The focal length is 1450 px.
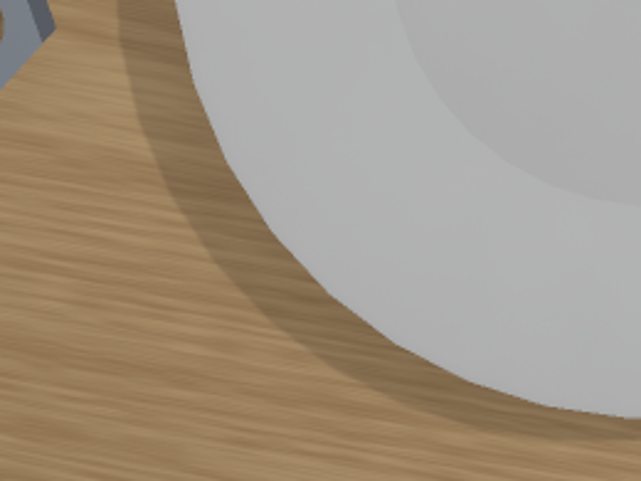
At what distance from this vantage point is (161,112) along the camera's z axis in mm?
386

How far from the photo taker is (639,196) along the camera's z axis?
1.278 feet

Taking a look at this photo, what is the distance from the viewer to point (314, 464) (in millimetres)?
421

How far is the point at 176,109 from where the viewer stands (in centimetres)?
38.6
